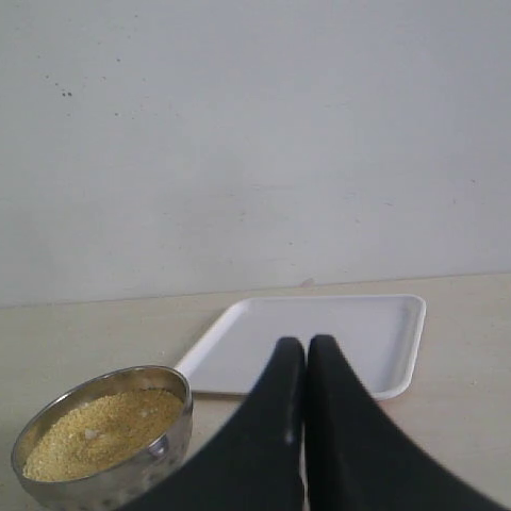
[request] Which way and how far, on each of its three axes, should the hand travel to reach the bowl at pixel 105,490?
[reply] left: 5.5 inches / down: 9.0 inches / forward: 7.3 inches
